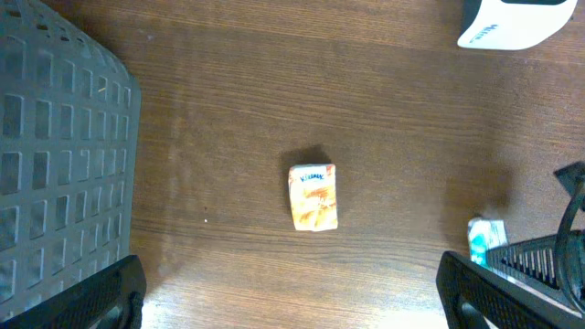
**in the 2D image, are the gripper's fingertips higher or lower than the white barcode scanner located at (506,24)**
lower

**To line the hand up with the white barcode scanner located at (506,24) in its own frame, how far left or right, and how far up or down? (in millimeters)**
right: 220 mm, then up: 70 mm

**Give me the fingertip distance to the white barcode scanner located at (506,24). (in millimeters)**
approx 352 mm

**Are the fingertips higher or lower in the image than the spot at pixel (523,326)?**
higher

